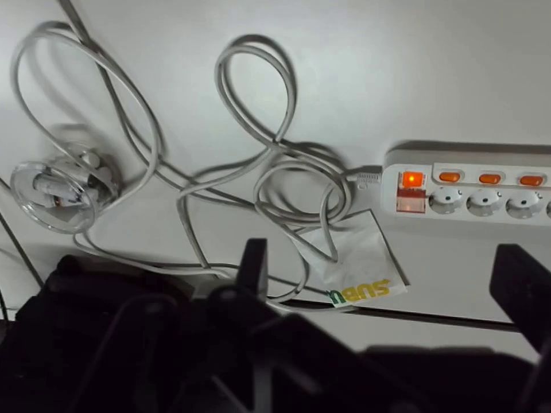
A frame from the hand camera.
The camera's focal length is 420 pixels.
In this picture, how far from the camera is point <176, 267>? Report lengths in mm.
721 mm.
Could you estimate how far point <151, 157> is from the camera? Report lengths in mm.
577 mm.
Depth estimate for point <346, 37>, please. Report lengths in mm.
435 mm.
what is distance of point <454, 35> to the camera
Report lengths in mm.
408 mm.
